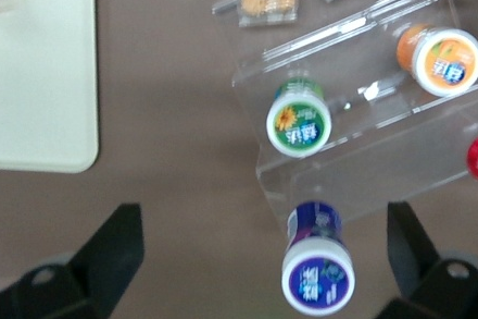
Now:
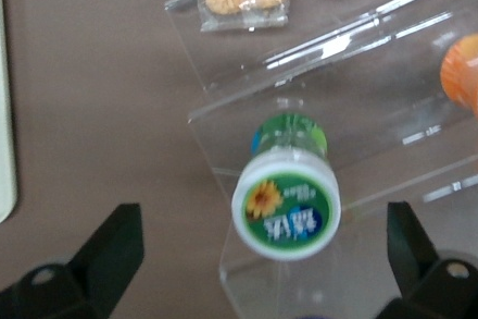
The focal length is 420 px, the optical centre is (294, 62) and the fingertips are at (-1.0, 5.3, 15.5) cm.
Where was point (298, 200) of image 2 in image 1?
[305, 119]
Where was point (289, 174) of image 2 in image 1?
[300, 103]
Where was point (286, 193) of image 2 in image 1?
[298, 114]
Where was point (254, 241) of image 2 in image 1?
[280, 144]
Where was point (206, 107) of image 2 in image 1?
[244, 75]
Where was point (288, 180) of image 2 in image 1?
[299, 106]
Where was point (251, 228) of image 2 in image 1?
[278, 136]
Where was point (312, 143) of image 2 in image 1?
[314, 91]
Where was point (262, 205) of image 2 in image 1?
[284, 122]
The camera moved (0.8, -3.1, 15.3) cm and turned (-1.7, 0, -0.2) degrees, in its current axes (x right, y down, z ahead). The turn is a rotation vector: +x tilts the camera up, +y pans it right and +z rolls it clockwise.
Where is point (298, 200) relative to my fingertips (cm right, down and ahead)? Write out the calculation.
Same point in image 1: (305, 119)
Lens distortion: small
With the camera's turn undone = (305, 119) rotated by (1.7, 0, 0.2) degrees = (305, 106)
Shift in y = 106 − 200 = -94 px
Pixels from centre = 106 − 62 = 44 px
Depth = (focal length × move down − pixels from centre × move ahead) / shift = (420 × (-3.1) − 44 × 15.3) / (-94) = (-1302 − 673.2) / (-94) = -1975.2 / (-94) = 21.0 cm
Right of the camera = (x − centre x) × depth / focal length = (298 − 294) × 21.0 / 420 = 0.2 cm
Down from the camera = (y − centre y) × depth / focal length = (200 − 62) × 21.0 / 420 = 6.9 cm
From the fingertips = (right, down, depth) − fingertips = (0.2, 6.9, 21.0) − (-1.0, 5.3, 15.5) = (1.2, 1.6, 5.5) cm
Between the fingers? no
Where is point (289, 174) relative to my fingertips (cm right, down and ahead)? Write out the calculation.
Same point in image 1: (300, 103)
Lens distortion: small
With the camera's turn undone = (300, 103) rotated by (1.7, 0, 0.2) degrees = (300, 90)
Shift in y = 90 − 174 = -84 px
Pixels from centre = 90 − 62 = 28 px
Depth = (focal length × move down − pixels from centre × move ahead) / shift = (420 × (-3.1) − 28 × 15.3) / (-84) = (-1302 − 428.4) / (-84) = -1730.4 / (-84) = 20.6 cm
Right of the camera = (x − centre x) × depth / focal length = (289 − 294) × 20.6 / 420 = -0.2 cm
Down from the camera = (y − centre y) × depth / focal length = (174 − 62) × 20.6 / 420 = 5.5 cm
From the fingertips = (right, down, depth) − fingertips = (-0.2, 5.5, 20.6) − (-1.0, 5.3, 15.5) = (0.8, 0.2, 5.1) cm
Between the fingers? no
